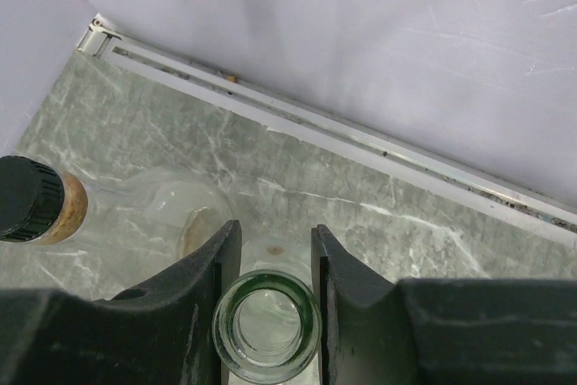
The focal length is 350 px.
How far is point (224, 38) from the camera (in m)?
0.36
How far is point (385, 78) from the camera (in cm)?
30.6
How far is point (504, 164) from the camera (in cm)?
35.6
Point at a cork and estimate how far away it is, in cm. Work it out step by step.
Pixel: (74, 206)
Edges: (54, 244), (79, 180)
Size in pixels = √((79 − 54)² + (244 − 180)²) = 69 px
True size ≈ 2.5 cm
Depth = focal length × true size ÷ size in pixels = 350 × 2.5 ÷ 69 = 12.7 cm
